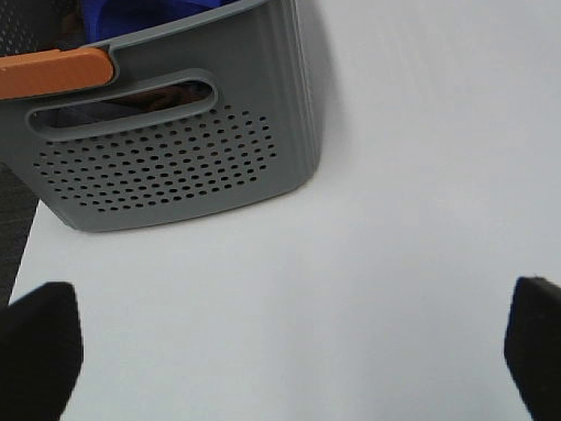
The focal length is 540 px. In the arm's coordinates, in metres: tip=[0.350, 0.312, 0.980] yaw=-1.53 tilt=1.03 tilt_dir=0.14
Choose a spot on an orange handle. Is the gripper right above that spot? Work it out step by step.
Orange handle: at (22, 73)
Going straight down, the gripper lands: below the picture
Gap right in the picture ≈ -0.164 m
Gap up in the picture ≈ 0.186 m
Picture right, in the arm's axes = (cos(yaw), sin(yaw)) = (cos(-1.53), sin(-1.53)) = (0.041, -0.999)
Picture up, in the arm's axes = (-sin(yaw), cos(yaw)) = (0.999, 0.041)
Move = gap right × picture right + gap up × picture up = -0.164 × (0.041, -0.999) + 0.186 × (0.999, 0.041) = (0.179, 0.171) m
New position = tip + move = (0.350, 0.312) + (0.179, 0.171) = (0.529, 0.483) m
Distance to move = √(0.179² + 0.171²) = 0.248 m
Lined up (within 0.02 m)? 0.248 ≥ 0.02, so no
